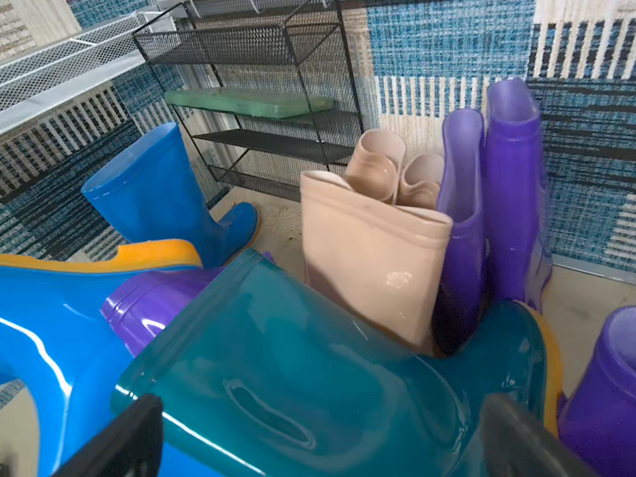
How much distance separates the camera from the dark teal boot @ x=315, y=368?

0.24 m.

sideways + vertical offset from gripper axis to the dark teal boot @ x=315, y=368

Left: 0.01 m / down: 0.10 m.

